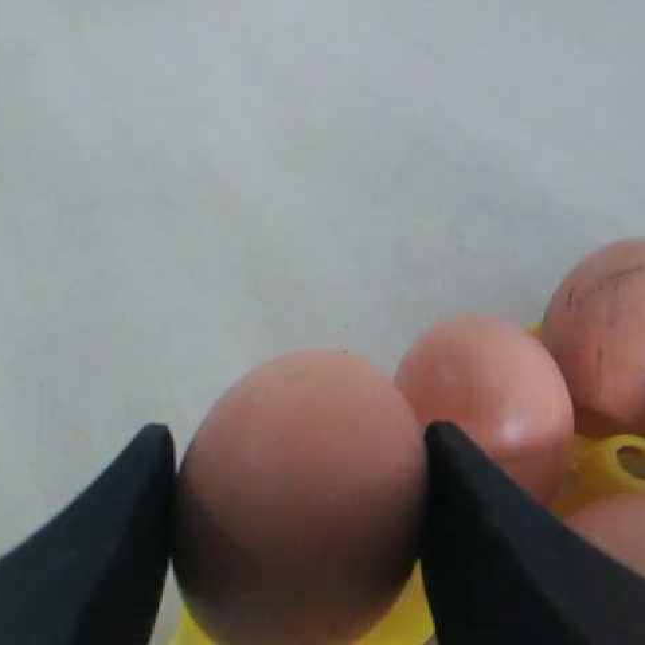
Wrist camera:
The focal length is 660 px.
the orange-brown egg located at [296, 538] distance to camera	9 cm
